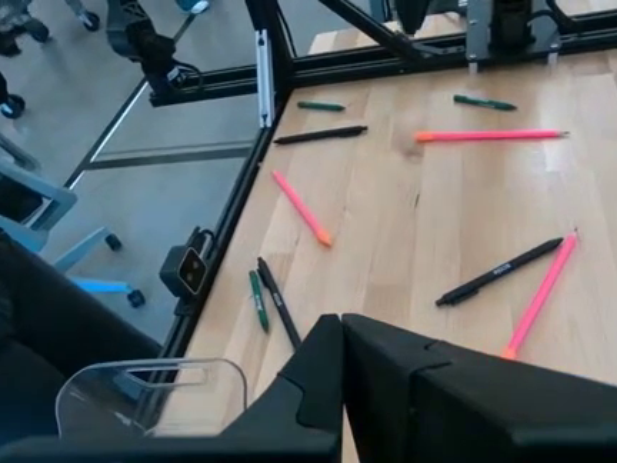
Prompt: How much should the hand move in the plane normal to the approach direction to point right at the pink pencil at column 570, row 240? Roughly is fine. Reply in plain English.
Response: Aligning the claw with the pink pencil at column 570, row 240 in gripper coordinates takes 26 centimetres to the right and 9 centimetres down.

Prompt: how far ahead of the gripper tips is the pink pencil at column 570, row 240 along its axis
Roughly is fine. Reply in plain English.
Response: Around 34 centimetres to go.

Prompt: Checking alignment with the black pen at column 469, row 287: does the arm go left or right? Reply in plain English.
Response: Right, judging by the image.

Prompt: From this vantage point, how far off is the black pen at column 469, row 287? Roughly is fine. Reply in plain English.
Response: The black pen at column 469, row 287 sits about 45 centimetres away.

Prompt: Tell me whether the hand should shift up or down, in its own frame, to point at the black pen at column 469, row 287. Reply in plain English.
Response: In the tool frame, the vertical direction toward the black pen at column 469, row 287 is down.

